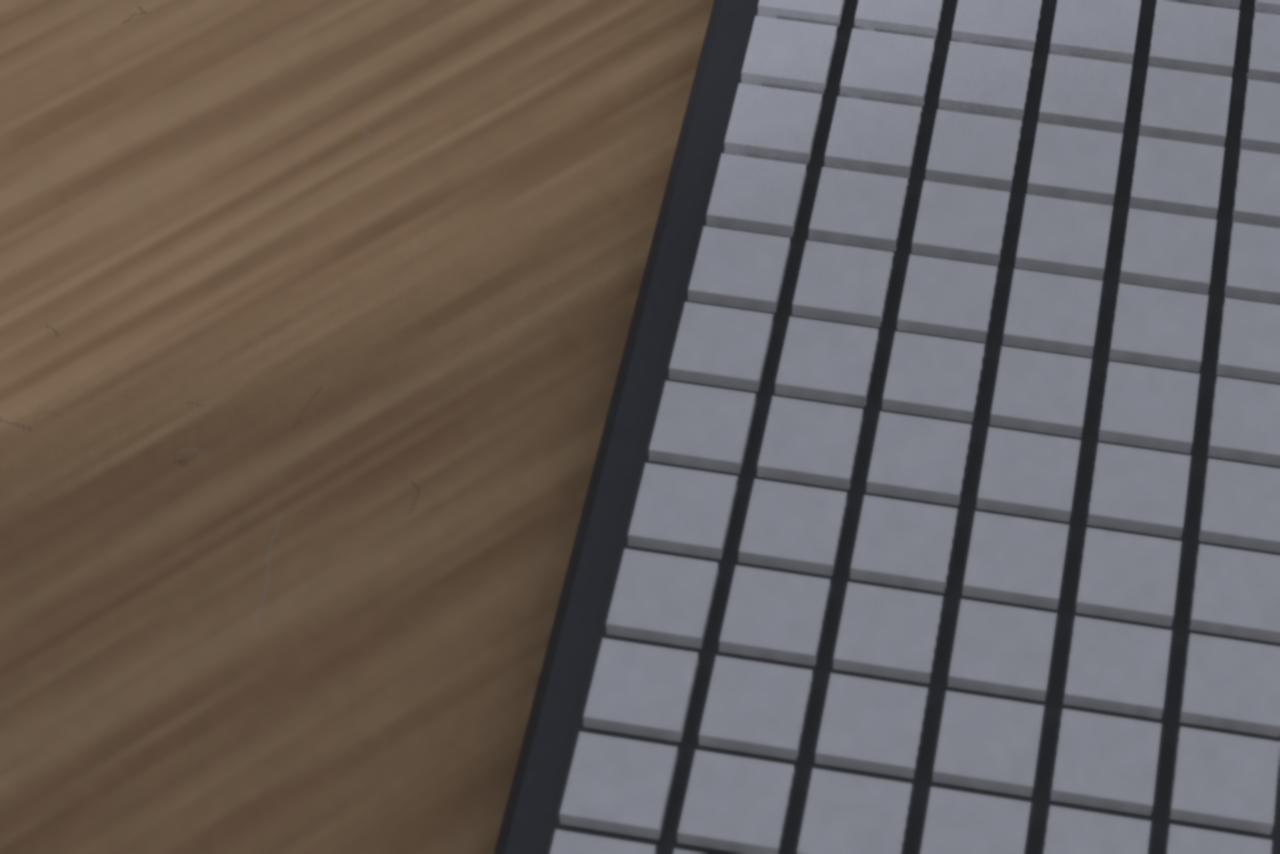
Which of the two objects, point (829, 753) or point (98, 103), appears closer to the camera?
point (829, 753)

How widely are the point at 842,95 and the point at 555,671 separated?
0.144m

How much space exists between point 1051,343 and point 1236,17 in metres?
0.093

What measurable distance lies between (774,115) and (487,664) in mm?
127

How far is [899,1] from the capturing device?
644mm

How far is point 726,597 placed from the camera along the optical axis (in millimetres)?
555

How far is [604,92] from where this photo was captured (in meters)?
0.652

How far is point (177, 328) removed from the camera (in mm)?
613

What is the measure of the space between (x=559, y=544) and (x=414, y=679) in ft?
0.124

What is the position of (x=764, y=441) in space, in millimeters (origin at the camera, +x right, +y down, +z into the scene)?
(22, 3, 573)

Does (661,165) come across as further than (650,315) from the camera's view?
Yes

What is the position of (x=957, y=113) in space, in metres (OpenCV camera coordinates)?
(0.060, -0.059, 0.624)

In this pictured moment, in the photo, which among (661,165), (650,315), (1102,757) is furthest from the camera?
(661,165)

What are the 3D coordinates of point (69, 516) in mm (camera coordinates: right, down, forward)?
(-101, 16, 584)

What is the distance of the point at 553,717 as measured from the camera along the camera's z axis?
539mm

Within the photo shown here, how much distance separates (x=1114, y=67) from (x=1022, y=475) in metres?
0.103

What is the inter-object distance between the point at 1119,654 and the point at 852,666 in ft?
0.144

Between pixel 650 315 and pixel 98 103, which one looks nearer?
pixel 650 315

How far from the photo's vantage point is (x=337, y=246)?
24.64 inches

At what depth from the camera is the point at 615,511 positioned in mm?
567

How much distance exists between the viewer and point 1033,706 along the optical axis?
53.7 centimetres

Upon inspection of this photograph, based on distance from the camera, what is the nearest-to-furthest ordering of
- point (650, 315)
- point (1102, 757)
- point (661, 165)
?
1. point (1102, 757)
2. point (650, 315)
3. point (661, 165)

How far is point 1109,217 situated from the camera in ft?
1.991
